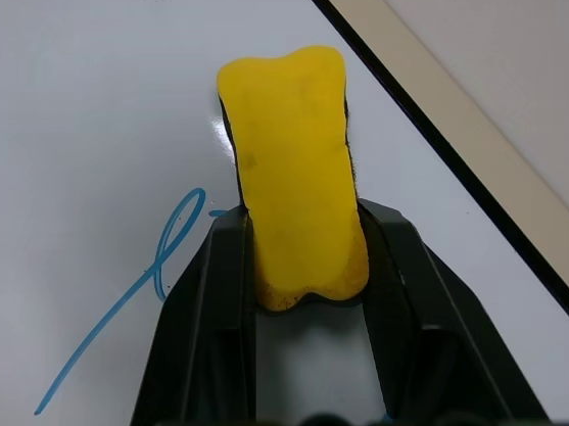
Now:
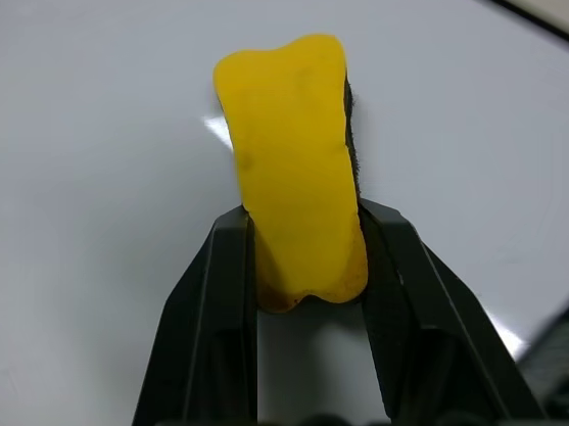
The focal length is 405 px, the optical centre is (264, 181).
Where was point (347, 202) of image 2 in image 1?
moved
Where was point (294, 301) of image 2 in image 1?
on the gripper
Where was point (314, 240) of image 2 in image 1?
moved
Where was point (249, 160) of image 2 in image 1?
moved
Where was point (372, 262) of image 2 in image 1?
on the gripper
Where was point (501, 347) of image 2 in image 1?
on the gripper
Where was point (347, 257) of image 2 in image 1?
moved
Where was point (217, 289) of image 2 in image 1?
on the gripper
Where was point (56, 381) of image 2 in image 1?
out of view
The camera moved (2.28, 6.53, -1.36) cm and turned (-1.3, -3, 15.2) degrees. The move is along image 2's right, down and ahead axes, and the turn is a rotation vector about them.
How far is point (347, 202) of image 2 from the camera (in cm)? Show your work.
Same point in image 1: it moved, so can't triangulate
Estimated depth ~ 9.0 cm
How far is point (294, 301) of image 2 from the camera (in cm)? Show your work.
Same point in image 1: it moves with the camera, so can't triangulate
Estimated depth ~ 8.7 cm
